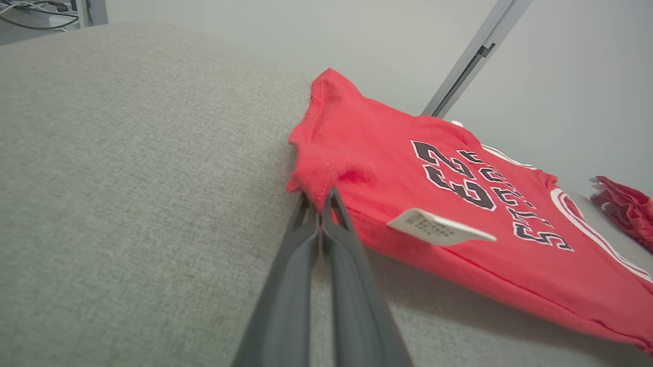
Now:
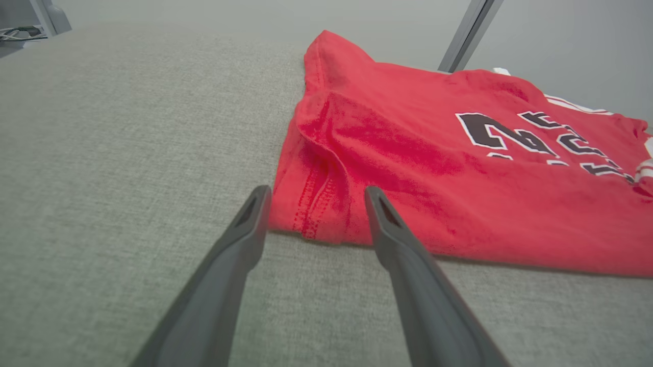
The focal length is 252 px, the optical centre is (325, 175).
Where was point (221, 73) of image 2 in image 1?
[254, 82]
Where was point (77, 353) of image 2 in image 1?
[160, 215]
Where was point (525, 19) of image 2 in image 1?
[493, 91]
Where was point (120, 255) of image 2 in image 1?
[188, 172]
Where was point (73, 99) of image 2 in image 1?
[148, 75]
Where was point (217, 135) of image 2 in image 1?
[251, 120]
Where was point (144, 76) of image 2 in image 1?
[198, 71]
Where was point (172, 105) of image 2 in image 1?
[220, 95]
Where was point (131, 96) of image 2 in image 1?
[190, 83]
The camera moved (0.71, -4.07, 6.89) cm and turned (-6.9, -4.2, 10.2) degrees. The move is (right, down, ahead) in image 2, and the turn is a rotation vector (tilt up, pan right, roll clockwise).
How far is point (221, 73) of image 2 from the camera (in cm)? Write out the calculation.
Same point in image 1: (254, 82)
Lens distortion: small
Corrected for the turn = (254, 82) rotated by (6.9, 4.2, -10.2) degrees = (252, 61)
Parallax in x = 252 - 221 = 31 px
Pixels from centre = 252 - 325 = -73 px
Depth = (focal length · move right - pixels from centre · move ahead) / parallax = (252 · 0.71 - (-73) · 6.89) / 31 = (178.92 - (-502.97)) / 31 = 681.89 / 31 = 22.0 cm
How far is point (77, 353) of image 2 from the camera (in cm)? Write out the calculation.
Same point in image 1: (160, 215)
Lens distortion: too large to triangulate
Estimated depth ≈ 8.0 cm
